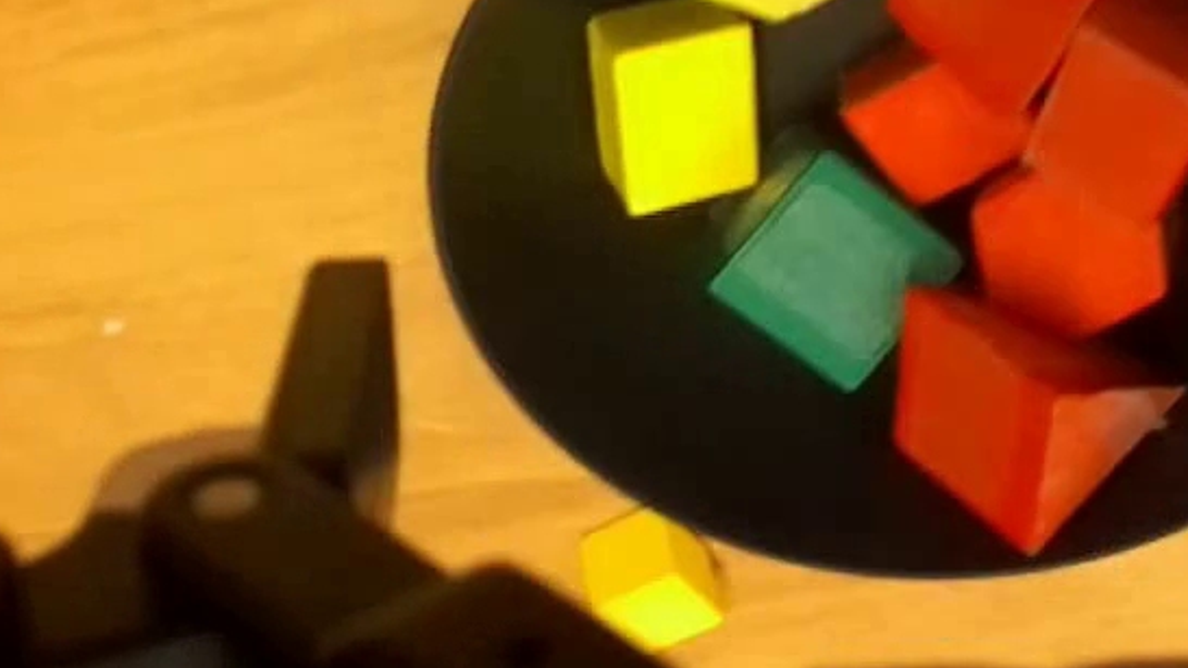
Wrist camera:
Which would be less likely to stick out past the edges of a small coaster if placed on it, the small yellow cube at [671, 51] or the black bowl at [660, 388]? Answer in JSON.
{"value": "the small yellow cube"}
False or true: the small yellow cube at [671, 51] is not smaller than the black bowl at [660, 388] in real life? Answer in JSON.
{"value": "false"}
